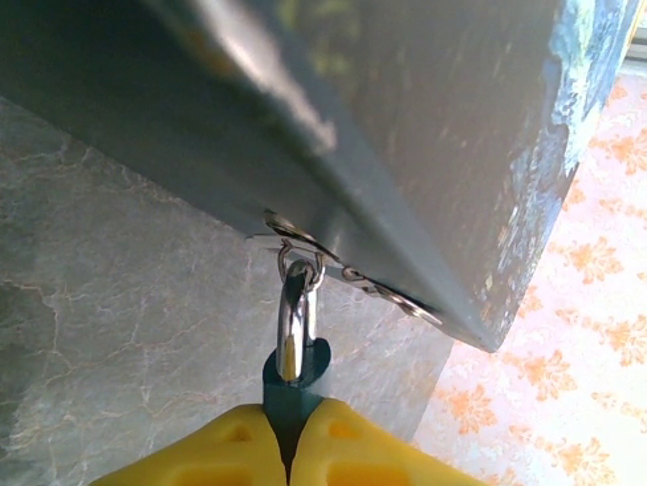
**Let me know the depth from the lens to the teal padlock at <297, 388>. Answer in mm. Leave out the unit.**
86

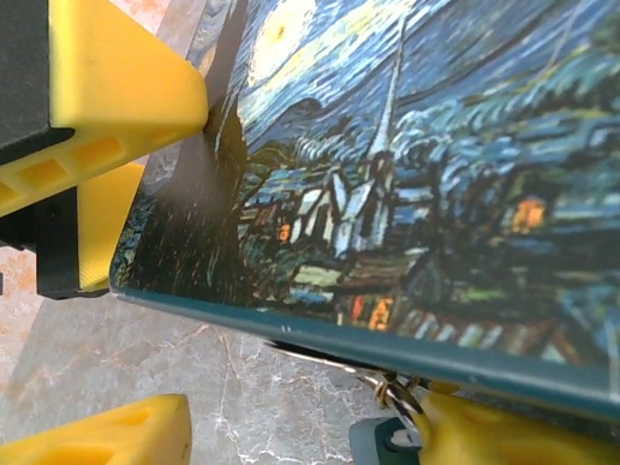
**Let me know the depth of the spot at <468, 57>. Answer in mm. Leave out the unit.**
52

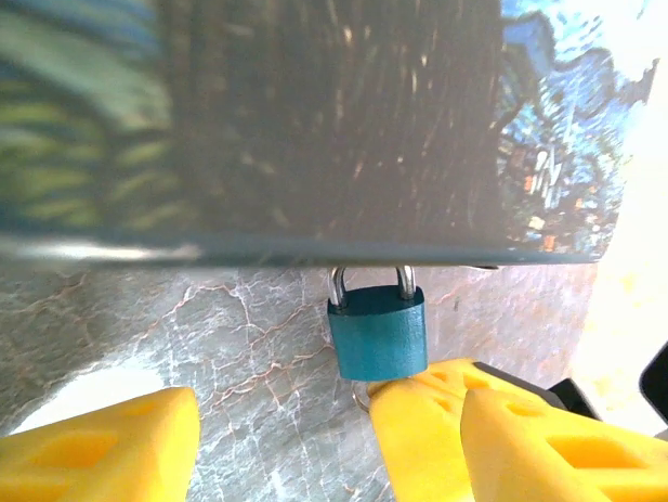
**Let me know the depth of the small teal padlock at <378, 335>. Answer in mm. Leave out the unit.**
115

